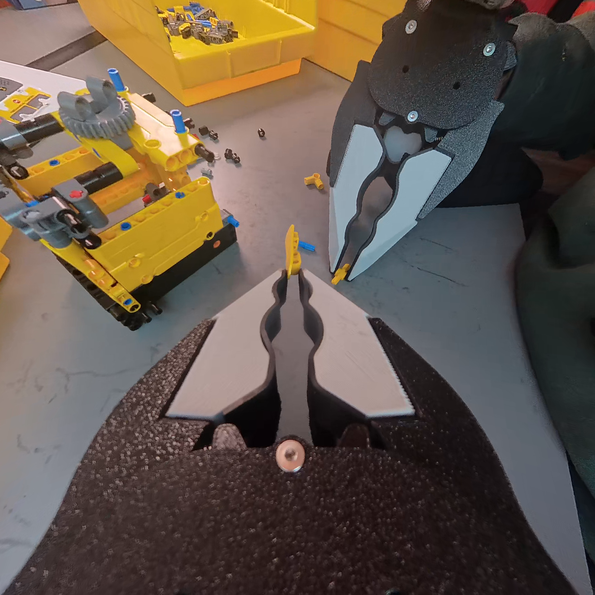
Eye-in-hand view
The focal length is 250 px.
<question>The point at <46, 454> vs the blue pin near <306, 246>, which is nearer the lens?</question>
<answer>point at <46, 454></answer>
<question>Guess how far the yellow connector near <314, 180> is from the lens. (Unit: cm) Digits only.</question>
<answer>26</answer>
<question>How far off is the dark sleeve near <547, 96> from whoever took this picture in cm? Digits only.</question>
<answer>21</answer>
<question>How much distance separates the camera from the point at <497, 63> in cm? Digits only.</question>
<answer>14</answer>
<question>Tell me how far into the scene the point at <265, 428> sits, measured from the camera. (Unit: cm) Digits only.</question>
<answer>15</answer>
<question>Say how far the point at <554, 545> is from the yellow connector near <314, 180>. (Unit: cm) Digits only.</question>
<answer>31</answer>
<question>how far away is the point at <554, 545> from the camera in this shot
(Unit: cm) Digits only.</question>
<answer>14</answer>
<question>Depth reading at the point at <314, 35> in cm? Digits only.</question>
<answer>33</answer>
